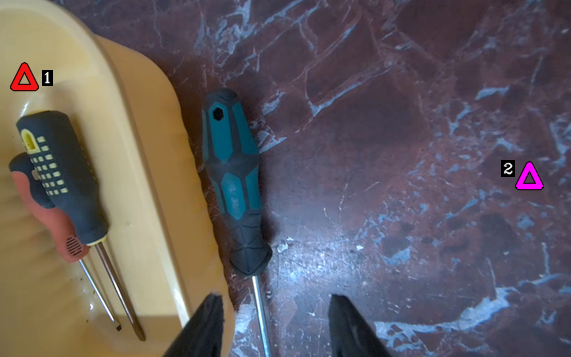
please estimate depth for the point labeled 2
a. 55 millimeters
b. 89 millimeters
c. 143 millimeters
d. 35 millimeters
c
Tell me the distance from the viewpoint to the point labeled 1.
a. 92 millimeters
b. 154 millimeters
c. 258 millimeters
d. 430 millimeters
b
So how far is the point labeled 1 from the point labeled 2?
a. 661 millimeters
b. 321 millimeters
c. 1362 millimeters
b
